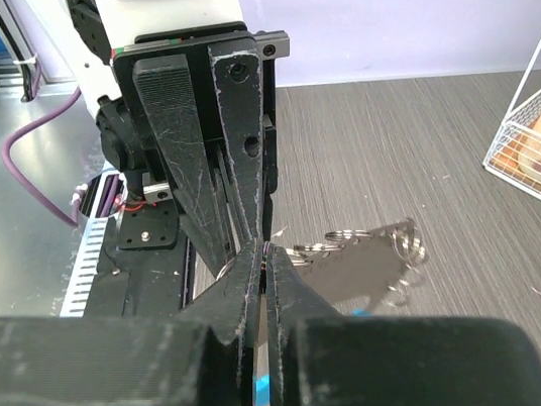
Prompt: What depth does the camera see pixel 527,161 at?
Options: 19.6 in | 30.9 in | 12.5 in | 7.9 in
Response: 19.6 in

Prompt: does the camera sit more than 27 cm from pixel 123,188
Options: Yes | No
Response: Yes

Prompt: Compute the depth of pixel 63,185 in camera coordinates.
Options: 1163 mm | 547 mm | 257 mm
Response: 547 mm

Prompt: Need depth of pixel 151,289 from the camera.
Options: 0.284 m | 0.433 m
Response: 0.433 m

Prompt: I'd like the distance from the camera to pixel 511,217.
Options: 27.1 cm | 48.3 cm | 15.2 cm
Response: 48.3 cm

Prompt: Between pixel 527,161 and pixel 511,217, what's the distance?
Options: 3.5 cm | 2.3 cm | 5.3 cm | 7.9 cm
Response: 7.9 cm

